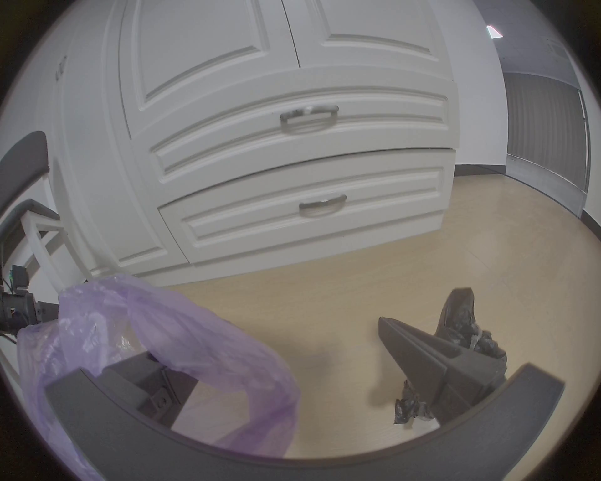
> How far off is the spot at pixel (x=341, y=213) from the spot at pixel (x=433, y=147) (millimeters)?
About 288 mm apart.
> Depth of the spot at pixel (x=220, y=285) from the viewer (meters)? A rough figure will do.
0.44 m, roughly.
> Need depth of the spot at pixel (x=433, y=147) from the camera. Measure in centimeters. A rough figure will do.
About 29 cm from the camera.
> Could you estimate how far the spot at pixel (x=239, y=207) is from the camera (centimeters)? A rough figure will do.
Depth: 35 cm.
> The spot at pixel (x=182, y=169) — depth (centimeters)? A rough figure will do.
The depth is 28 cm.
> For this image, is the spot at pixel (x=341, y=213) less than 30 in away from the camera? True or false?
true
